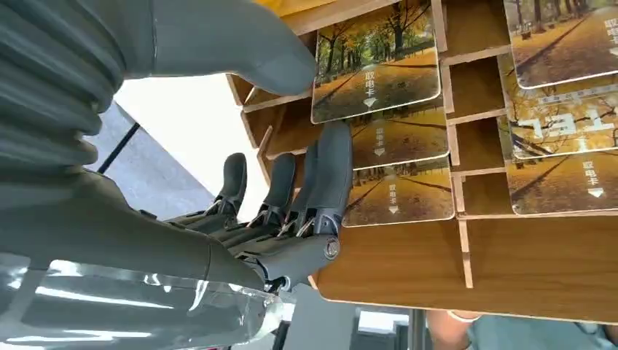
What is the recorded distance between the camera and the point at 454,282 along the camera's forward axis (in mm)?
188

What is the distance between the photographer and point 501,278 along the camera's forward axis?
0.590ft

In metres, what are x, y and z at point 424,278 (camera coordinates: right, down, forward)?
(0.072, 0.063, 0.197)

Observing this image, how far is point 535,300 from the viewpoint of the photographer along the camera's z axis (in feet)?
0.55

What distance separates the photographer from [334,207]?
0.13 m

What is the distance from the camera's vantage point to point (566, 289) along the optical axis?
0.545 feet

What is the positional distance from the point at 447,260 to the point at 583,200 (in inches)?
3.51

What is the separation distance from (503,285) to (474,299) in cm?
1.8

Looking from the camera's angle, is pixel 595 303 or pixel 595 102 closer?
pixel 595 102

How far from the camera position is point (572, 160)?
12.7 centimetres

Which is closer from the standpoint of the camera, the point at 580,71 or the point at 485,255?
the point at 580,71

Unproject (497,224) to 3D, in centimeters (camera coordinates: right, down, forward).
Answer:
(12.1, 3.1, 20.1)

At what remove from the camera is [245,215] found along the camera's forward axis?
0.45 meters

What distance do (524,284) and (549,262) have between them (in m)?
0.02

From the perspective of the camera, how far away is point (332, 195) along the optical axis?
0.429 ft

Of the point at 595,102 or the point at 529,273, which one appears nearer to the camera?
the point at 595,102

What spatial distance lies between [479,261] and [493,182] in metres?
0.05
